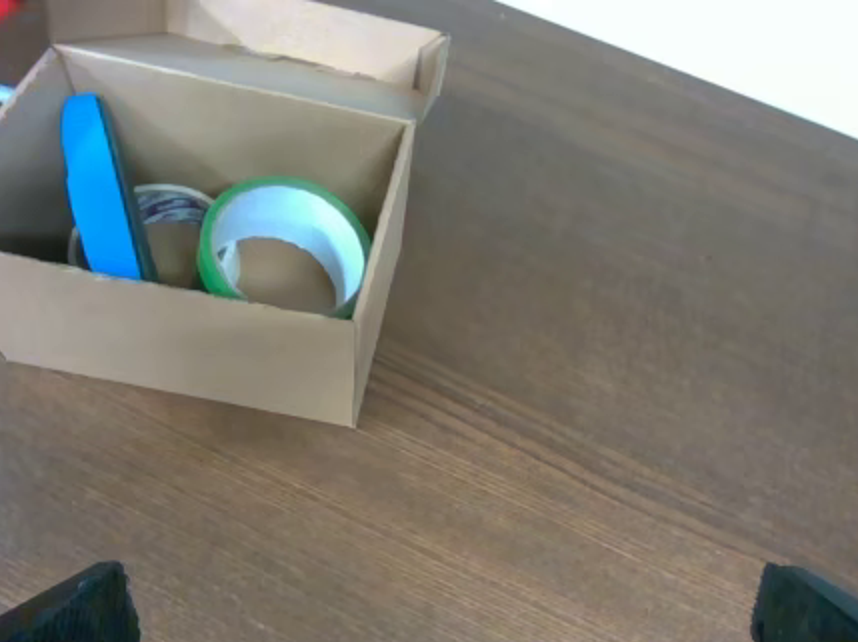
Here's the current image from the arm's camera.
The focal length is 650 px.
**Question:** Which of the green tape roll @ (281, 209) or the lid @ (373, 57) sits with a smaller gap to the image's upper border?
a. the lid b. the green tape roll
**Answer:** a

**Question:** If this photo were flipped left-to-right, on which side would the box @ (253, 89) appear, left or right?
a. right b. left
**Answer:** a

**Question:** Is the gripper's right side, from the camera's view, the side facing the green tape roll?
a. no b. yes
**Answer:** a

